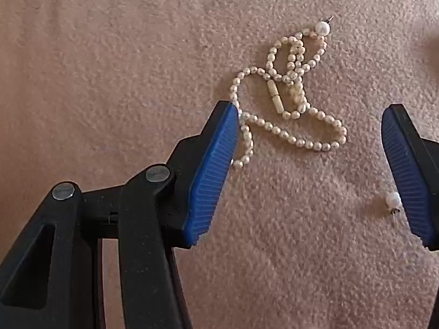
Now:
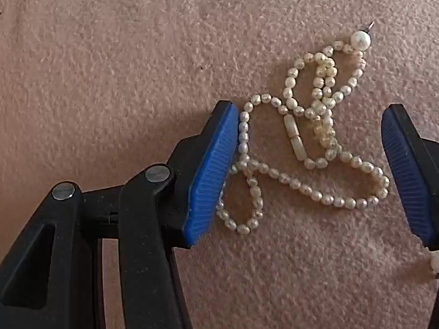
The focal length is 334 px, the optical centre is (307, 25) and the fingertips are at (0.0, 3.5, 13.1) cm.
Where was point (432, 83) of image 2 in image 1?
[379, 61]
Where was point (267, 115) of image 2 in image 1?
[255, 81]
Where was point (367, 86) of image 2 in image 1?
[327, 61]
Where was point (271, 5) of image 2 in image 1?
[256, 3]
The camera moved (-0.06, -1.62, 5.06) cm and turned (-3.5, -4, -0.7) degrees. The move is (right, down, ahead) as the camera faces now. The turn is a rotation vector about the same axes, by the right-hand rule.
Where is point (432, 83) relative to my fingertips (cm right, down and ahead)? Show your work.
Match in image 1: (379, 61)
Lens distortion: small
With the camera's turn undone = (379, 61) rotated by (3.5, 4, 0.7) degrees = (403, 42)
Disparity in y = 42 - 83 = -41 px
Pixels from centre = 42 - 25 = 17 px
Depth = (focal length * move down - pixels from centre * move ahead) / disparity = (334 * (-1.62) - 17 * 5.06) / (-41) = (-541.08 - 86.02) / (-41) = -627.1 / (-41) = 15.3 cm
Right of the camera ≈ 6.1 cm
Down from the camera ≈ 2.9 cm
Offset = (right, down, depth) - fingertips = (6.1, 2.9, 15.3) - (0.0, 3.5, 13.1) = (6.1, -0.6, 2.2) cm
Between the fingers? no
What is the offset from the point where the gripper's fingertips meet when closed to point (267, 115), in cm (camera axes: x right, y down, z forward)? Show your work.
Match in image 1: (255, 81)
Lens distortion: small
With the camera's turn undone = (255, 81) rotated by (3.5, 4, 0.7) degrees = (278, 59)
Disparity in y = 59 - 115 = -56 px
Pixels from centre = 59 - 25 = 34 px
Depth = (focal length * move down - pixels from centre * move ahead) / disparity = (334 * (-1.62) - 34 * 5.06) / (-56) = (-541.08 - 172.04) / (-56) = -713.12 / (-56) = 12.7 cm
Right of the camera ≈ -1.6 cm
Down from the camera ≈ 3.6 cm
Offset = (right, down, depth) - fingertips = (-1.6, 3.6, 12.7) - (0.0, 3.5, 13.1) = (-1.6, 0.1, -0.4) cm
Between the fingers? yes
